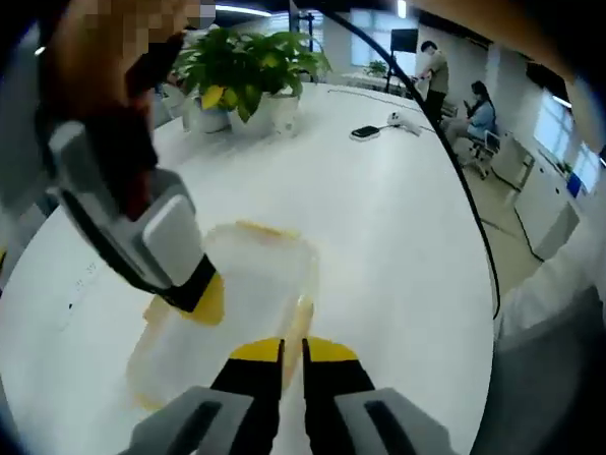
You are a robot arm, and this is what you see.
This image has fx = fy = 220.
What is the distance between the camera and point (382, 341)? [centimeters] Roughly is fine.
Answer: Somewhere near 18 centimeters.
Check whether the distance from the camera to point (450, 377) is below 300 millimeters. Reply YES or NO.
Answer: YES
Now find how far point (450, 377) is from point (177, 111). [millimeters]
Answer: They're about 1681 millimeters apart.
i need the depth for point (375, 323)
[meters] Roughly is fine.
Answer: It's roughly 0.20 meters from the lens.
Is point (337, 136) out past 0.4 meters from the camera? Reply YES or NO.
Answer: YES
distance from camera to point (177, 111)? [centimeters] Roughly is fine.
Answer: Somewhere near 111 centimeters.
